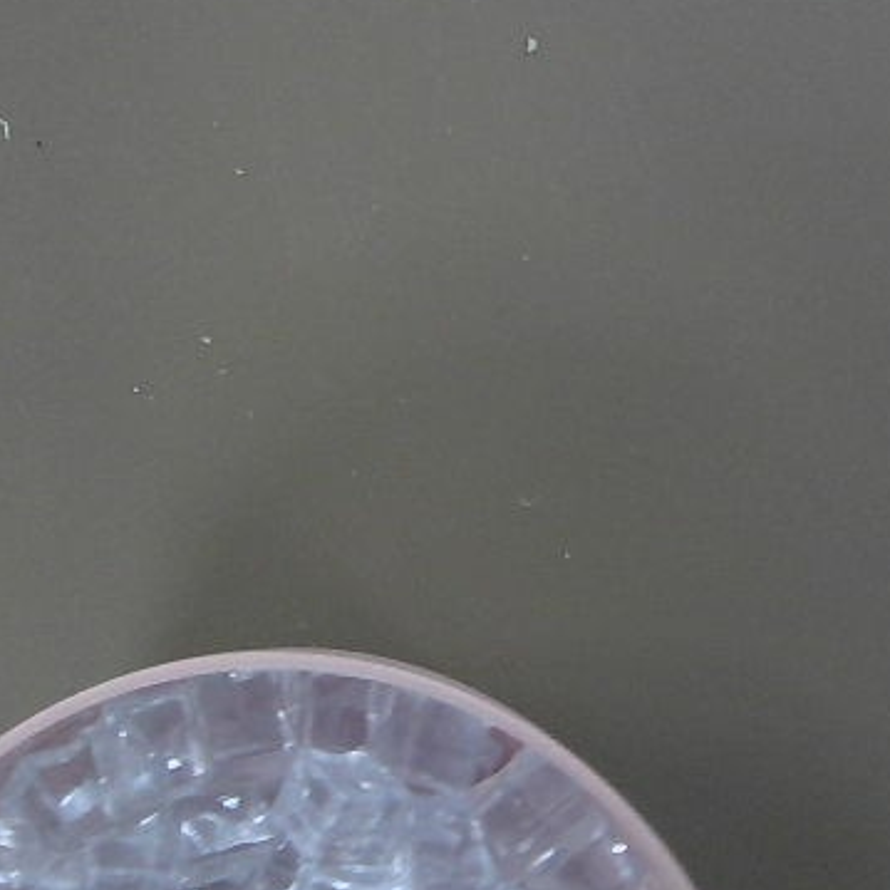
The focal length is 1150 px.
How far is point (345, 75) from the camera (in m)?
0.335
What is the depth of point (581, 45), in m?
0.335
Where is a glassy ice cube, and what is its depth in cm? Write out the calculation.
Location: (147, 732)
Edges: (97, 764), (201, 738)
Size in pixels = sqrt((201 - 97)**2 + (764 - 738)**2) = 107 px
True size ~ 2.3 cm
Distance = focal length * true size / size in pixels = 1150 * 2.3 / 107 = 24.7 cm
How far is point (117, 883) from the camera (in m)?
0.266
